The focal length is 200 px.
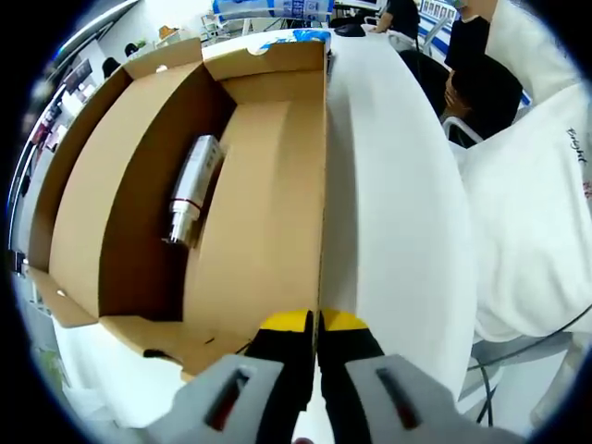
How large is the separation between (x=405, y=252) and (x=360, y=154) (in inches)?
4.42

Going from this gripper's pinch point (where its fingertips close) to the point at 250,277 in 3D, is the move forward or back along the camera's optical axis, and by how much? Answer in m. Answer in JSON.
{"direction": "forward", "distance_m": 0.033}

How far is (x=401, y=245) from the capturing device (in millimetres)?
164

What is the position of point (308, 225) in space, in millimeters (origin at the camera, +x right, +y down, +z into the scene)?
(-1, 0, 170)

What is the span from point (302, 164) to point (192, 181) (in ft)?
0.364

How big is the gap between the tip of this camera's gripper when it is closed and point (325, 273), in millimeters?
40

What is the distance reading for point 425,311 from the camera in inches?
5.64

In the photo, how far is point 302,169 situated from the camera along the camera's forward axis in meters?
0.188

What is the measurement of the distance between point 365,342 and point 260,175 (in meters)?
0.173

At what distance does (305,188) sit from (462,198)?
185 millimetres

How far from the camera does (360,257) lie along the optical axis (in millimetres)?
163

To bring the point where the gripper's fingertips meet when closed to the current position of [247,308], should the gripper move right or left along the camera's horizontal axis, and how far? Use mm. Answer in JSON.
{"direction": "left", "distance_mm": 50}

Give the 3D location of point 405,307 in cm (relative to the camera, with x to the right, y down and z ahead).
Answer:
(8.5, 7.3, 14.6)

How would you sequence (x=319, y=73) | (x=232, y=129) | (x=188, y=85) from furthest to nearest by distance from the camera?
(x=232, y=129)
(x=319, y=73)
(x=188, y=85)

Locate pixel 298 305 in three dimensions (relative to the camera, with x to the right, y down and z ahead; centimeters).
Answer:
(-0.9, 6.5, 14.8)

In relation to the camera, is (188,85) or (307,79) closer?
(188,85)

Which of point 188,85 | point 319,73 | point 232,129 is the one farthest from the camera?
point 232,129

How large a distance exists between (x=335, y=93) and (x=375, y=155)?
0.412 ft

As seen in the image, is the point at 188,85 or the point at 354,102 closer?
the point at 188,85

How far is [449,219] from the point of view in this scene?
170 millimetres

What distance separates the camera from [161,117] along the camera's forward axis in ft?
0.398

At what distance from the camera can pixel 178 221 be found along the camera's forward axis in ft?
0.488

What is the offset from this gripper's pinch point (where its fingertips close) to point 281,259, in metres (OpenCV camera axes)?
(-0.021, -0.021, 0.037)

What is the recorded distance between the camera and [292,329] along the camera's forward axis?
78 millimetres

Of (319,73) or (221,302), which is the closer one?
(221,302)

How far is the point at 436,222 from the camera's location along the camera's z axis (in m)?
0.170

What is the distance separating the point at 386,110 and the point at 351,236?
190 mm
